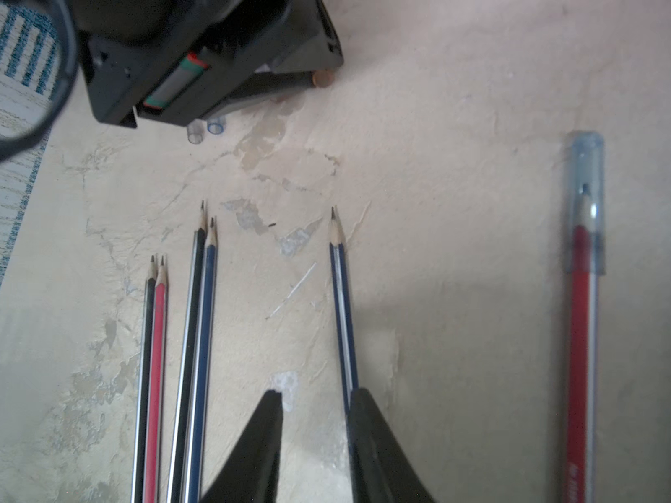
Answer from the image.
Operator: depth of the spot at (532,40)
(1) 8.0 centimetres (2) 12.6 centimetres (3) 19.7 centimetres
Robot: 2
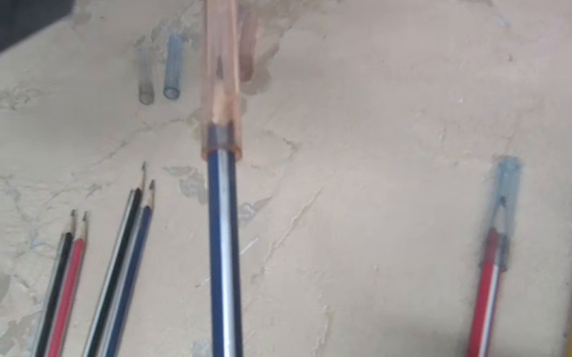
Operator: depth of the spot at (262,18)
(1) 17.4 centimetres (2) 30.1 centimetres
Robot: 2
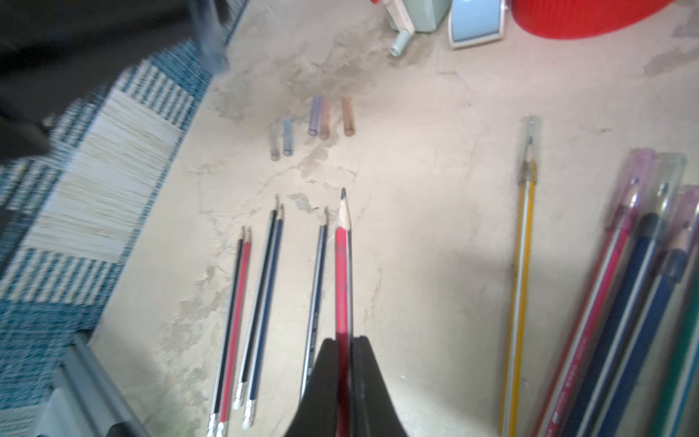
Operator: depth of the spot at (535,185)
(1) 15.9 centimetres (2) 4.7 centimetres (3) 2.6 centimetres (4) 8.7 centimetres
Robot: 1
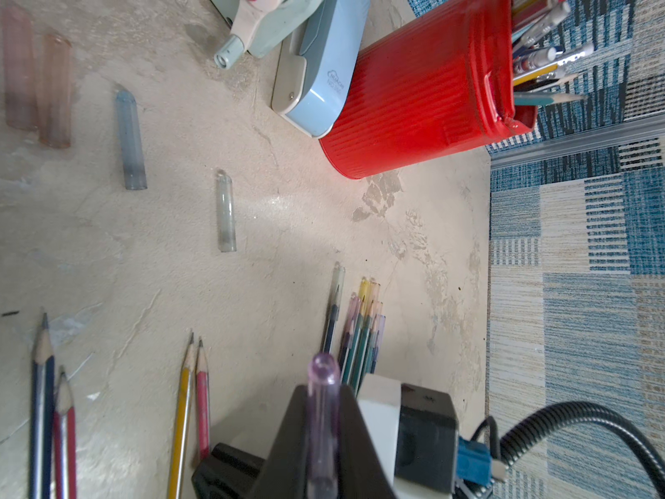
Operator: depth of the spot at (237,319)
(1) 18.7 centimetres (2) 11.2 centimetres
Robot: 1
